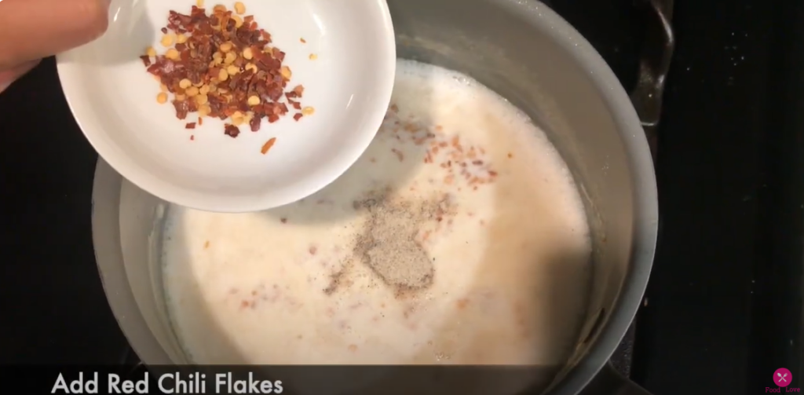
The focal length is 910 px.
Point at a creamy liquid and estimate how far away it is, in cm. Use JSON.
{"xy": [397, 250], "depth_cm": 36.9}
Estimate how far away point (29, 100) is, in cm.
36.4
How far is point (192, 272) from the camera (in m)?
0.375
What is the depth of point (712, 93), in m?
0.375
